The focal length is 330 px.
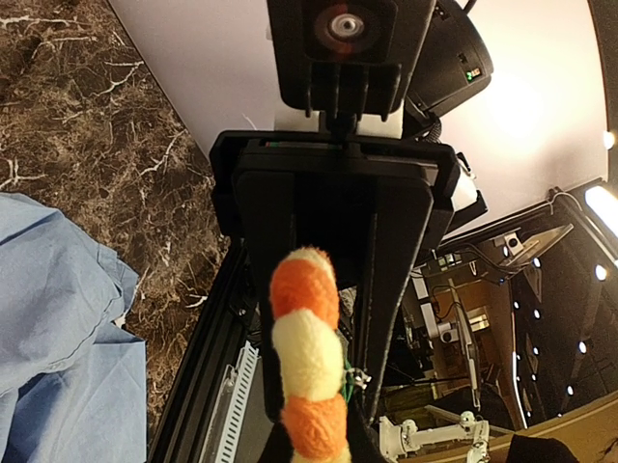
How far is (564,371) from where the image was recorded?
133.07 inches

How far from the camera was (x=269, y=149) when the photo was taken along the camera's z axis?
121mm

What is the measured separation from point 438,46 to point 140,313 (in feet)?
1.44

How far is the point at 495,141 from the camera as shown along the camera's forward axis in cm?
64.6

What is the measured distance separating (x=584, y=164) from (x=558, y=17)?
0.37 m

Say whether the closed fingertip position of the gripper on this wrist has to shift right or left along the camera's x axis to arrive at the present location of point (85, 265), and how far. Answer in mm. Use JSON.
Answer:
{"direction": "left", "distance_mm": 196}

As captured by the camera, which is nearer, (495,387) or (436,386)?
(495,387)

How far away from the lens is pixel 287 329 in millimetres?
61

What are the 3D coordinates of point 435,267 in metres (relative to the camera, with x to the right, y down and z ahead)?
(0.353, 0.104, 0.843)

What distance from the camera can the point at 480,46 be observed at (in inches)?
5.62

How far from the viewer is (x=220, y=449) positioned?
0.41 m

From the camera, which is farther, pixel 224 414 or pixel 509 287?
pixel 509 287

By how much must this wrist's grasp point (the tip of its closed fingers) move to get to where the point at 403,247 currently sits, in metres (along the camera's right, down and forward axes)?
(0.029, -0.048, 0.009)

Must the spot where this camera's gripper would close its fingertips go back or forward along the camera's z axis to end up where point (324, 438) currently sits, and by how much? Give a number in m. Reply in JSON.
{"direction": "back", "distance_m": 0.036}

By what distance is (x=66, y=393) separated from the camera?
0.697 ft

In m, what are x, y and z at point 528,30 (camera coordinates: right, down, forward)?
(0.465, -0.413, 0.492)

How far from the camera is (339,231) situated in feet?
0.43

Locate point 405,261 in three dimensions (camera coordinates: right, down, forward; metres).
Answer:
(0.031, 0.010, 0.100)

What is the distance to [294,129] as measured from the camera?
133 millimetres

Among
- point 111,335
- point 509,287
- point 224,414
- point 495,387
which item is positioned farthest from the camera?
point 509,287

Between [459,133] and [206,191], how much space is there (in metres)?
0.55

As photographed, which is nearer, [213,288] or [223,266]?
[213,288]

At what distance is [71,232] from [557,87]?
89.0cm

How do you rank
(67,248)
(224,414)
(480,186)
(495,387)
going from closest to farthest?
(67,248) < (224,414) < (480,186) < (495,387)

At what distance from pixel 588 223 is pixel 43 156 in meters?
0.97

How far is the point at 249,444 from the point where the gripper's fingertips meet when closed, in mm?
498

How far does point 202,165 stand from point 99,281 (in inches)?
17.31
